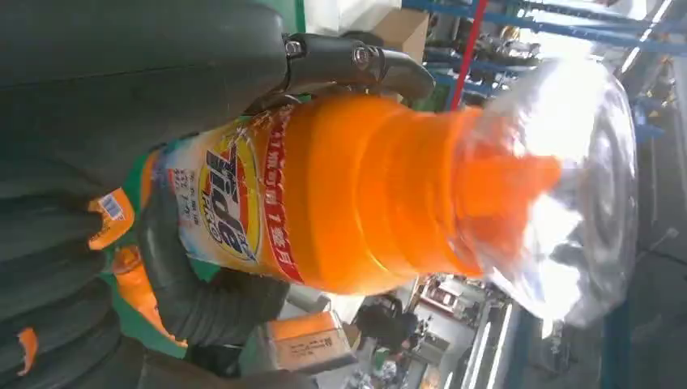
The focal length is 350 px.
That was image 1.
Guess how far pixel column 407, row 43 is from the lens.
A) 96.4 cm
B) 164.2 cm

A) 96.4 cm

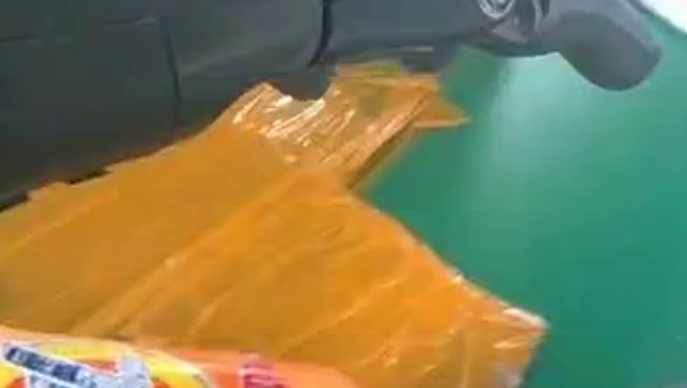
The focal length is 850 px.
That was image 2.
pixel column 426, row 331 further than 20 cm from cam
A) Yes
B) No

A) Yes

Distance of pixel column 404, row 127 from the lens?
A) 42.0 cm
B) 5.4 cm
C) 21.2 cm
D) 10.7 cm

A) 42.0 cm

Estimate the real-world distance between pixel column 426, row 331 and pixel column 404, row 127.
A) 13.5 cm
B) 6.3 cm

A) 13.5 cm

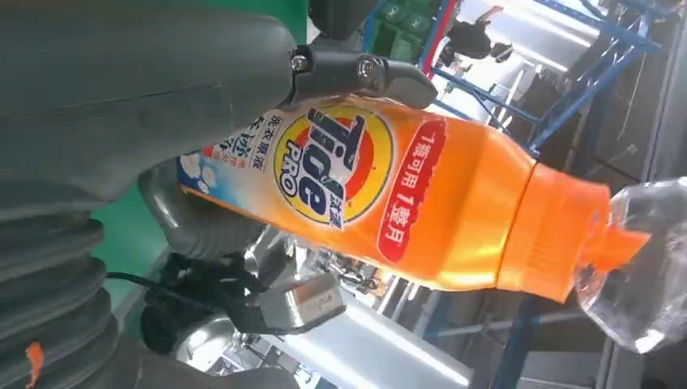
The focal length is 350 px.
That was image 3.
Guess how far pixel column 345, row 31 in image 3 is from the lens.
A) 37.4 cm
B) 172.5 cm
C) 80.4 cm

C) 80.4 cm

